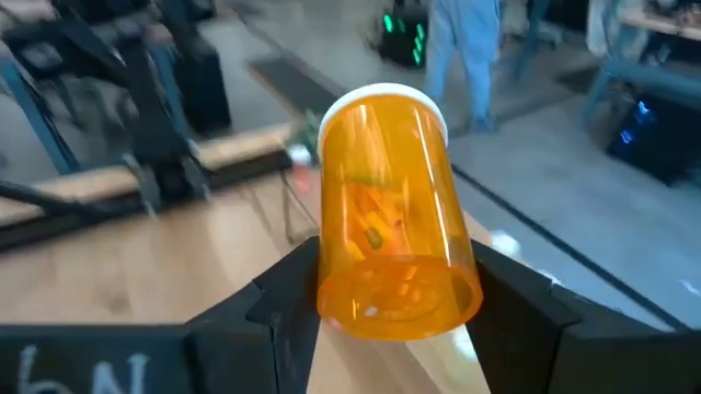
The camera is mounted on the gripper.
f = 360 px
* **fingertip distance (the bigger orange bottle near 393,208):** 0.025 metres.
